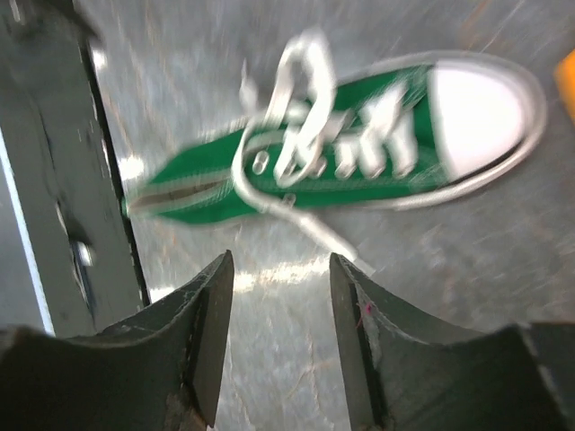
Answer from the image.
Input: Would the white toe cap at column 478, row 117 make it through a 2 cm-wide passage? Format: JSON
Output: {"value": false}
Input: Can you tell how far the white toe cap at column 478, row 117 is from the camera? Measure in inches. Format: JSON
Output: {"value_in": 7.8}
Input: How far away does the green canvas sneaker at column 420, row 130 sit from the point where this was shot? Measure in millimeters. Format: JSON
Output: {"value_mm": 205}
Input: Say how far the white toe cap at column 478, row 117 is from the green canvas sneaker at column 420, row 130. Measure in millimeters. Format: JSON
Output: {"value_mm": 32}
